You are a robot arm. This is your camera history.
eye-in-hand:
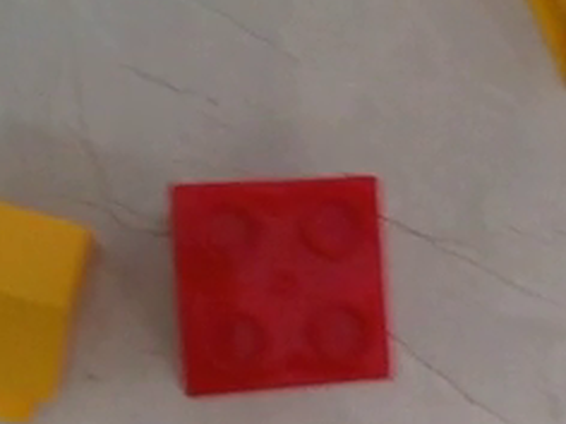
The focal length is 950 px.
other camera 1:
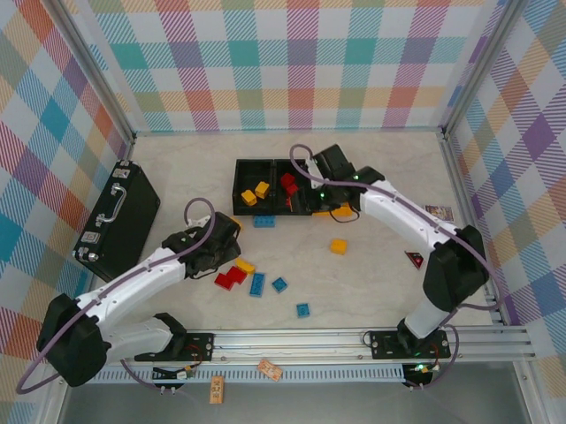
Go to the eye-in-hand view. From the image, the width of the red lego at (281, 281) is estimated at 3.2 centimetres.
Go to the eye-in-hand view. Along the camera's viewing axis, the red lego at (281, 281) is 13.9 centimetres out.
